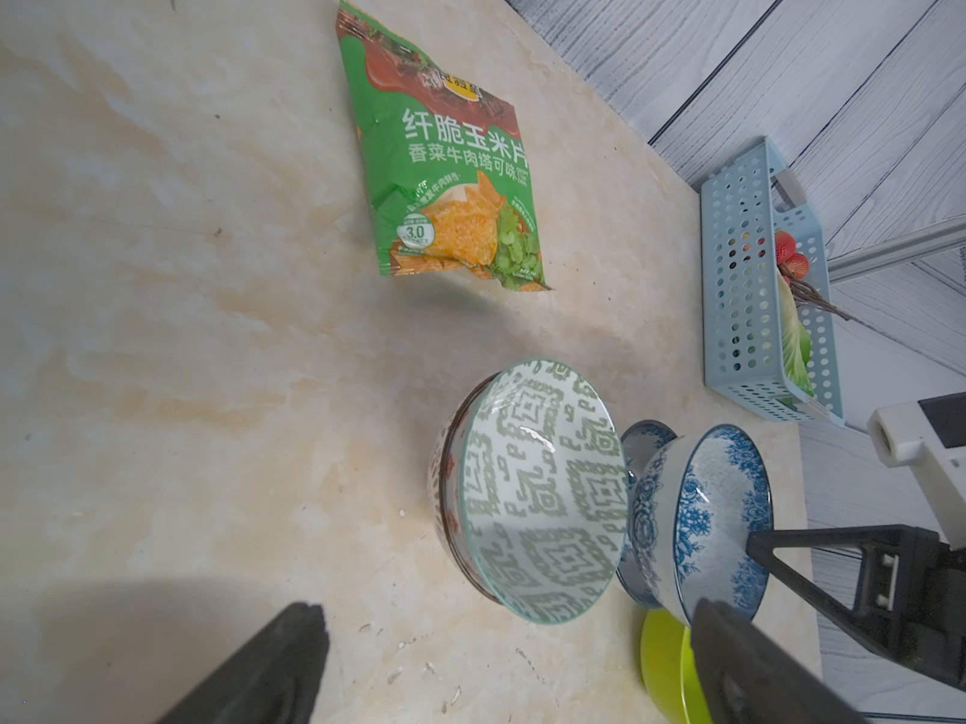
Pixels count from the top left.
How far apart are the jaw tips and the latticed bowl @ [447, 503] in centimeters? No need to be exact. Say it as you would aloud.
eight centimetres

